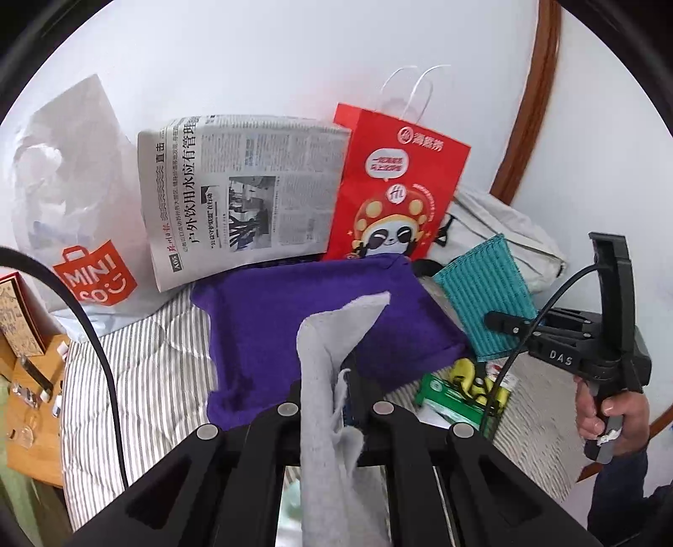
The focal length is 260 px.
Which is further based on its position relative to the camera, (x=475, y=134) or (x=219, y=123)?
(x=475, y=134)

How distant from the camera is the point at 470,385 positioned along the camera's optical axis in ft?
1.000

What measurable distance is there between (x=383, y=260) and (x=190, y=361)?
348 mm

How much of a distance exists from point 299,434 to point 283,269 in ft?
1.052

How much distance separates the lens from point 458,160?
373 millimetres

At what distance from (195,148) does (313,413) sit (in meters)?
0.302

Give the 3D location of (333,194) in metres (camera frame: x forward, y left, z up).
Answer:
(0.355, -0.002, 0.140)

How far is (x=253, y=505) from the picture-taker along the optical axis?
0.041 m

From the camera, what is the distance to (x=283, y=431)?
7.4cm

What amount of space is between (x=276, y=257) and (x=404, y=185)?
0.234 metres

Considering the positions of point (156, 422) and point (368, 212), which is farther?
point (368, 212)

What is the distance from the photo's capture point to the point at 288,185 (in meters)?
0.319

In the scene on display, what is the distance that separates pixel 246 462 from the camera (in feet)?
0.181

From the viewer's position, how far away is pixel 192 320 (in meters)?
0.321

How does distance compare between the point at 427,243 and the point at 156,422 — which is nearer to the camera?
the point at 156,422

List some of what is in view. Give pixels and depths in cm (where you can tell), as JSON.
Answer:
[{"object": "wooden bedside table", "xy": [43, 449]}, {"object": "newspaper", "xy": [244, 197], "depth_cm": 30.4}, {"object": "white wall", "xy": [294, 55]}]

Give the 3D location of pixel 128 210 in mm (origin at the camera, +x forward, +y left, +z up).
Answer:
(189, 205, 81)

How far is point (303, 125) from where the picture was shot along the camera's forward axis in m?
0.274
